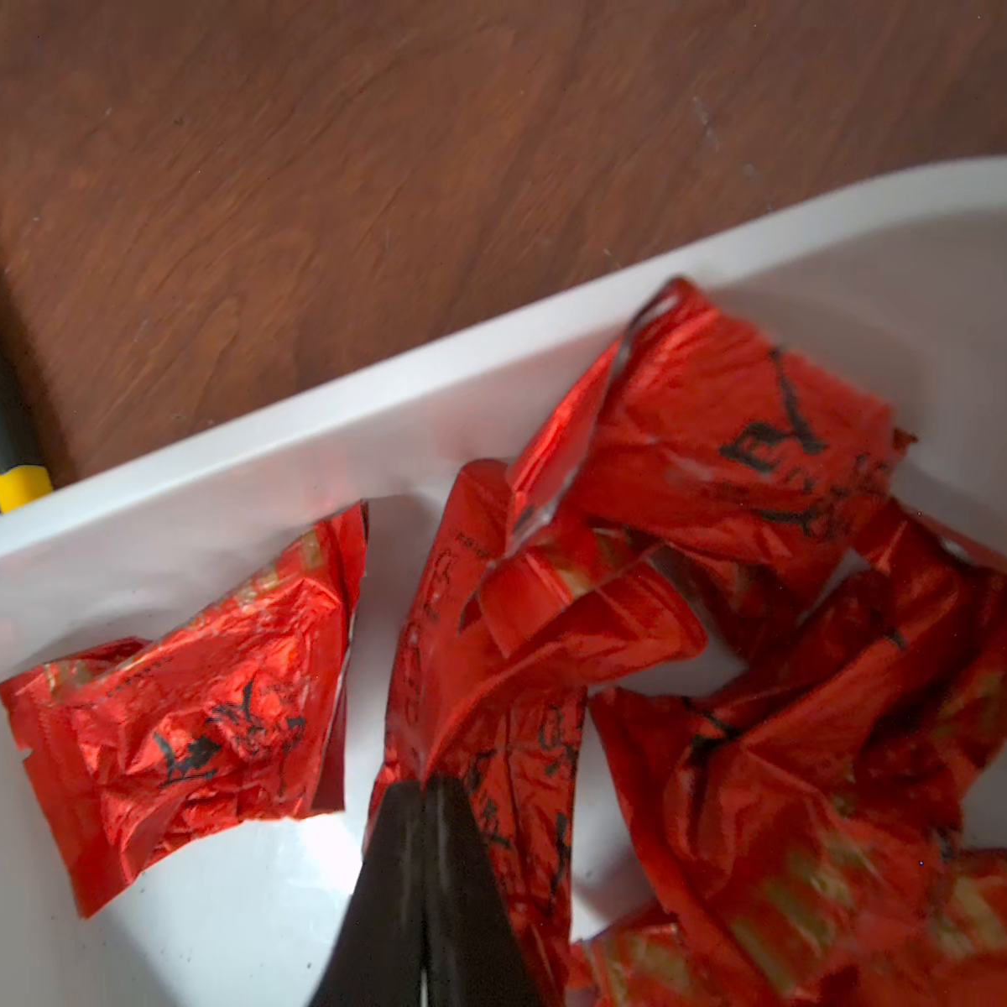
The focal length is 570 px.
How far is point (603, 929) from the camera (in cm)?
12.2
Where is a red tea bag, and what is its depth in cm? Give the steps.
Position in the image: (182, 736)
Endpoints: (34, 791), (347, 657)
Apparent size = √((347 − 34)² + (791 − 657)²) = 340 px
True size ≈ 7.4 cm
Distance = focal length × true size ÷ apparent size = 570 × 7.4 ÷ 340 = 12.4 cm
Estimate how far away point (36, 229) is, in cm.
15.4
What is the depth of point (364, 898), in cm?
6.8
